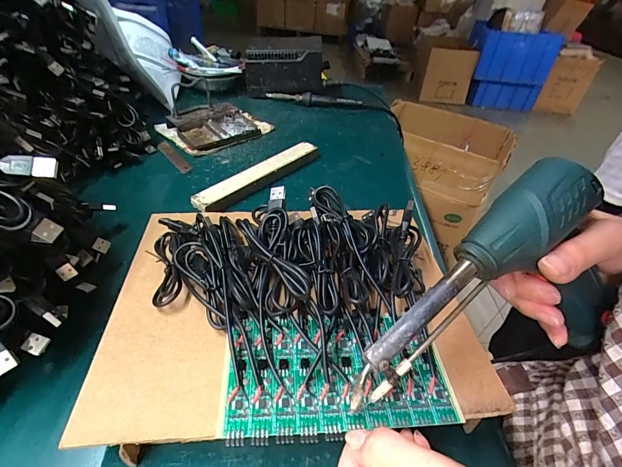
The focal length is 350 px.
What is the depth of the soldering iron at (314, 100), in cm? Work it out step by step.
Edges: (267, 98), (370, 105)
Actual size across the view: about 19.6 cm
Apparent size = sqrt((370 - 267)^2 + (105 - 98)^2) = 103 px
Distance from the camera = focal length * actual size / apparent size = 350 * 19.6 / 103 = 66.6 cm
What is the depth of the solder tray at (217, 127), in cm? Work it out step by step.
Edges: (154, 125), (273, 129)
Actual size across the view: about 18.7 cm
Apparent size = sqrt((273 - 154)^2 + (129 - 125)^2) = 119 px
Distance from the camera = focal length * actual size / apparent size = 350 * 18.7 / 119 = 55.0 cm
